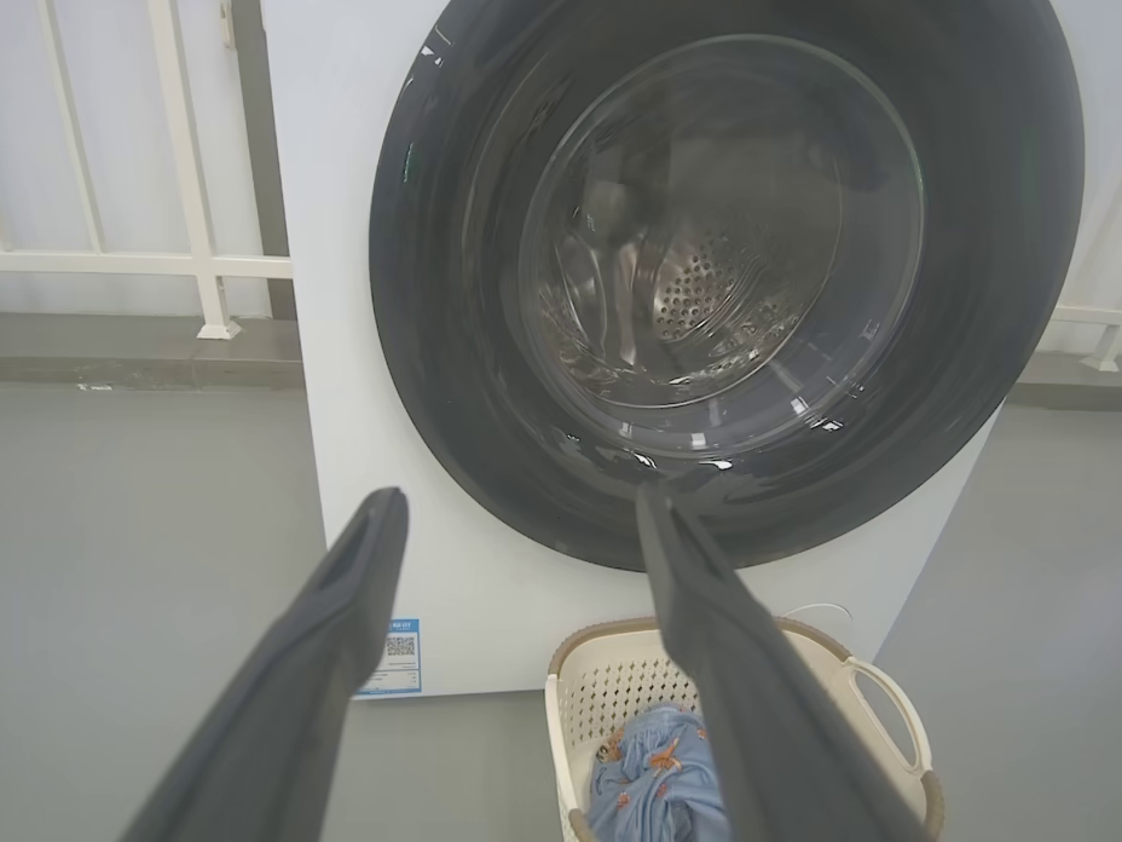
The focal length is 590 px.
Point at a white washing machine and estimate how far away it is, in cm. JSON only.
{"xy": [687, 192], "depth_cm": 43.8}
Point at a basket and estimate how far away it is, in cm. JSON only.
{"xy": [617, 676], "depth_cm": 59.1}
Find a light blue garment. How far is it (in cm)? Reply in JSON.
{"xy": [665, 809], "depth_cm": 47.5}
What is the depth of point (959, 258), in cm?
42.3
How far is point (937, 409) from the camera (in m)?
0.47
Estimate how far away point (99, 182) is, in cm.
114.9
